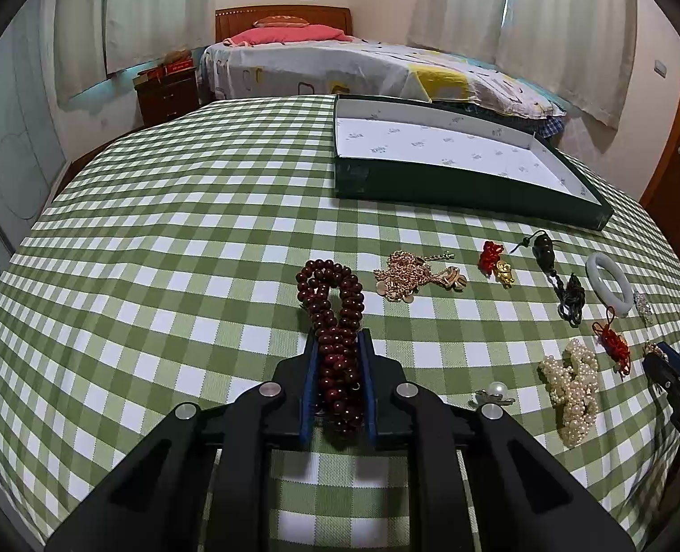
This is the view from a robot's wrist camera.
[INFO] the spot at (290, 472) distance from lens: 3.6 in
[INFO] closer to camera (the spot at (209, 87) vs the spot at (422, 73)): The spot at (422, 73)
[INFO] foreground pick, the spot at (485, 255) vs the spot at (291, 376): The spot at (291, 376)
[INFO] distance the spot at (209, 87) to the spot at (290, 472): 90.4 in
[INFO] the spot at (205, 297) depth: 5.6 in
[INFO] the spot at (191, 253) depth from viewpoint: 6.4 in
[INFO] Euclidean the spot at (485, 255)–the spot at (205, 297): 6.8 in
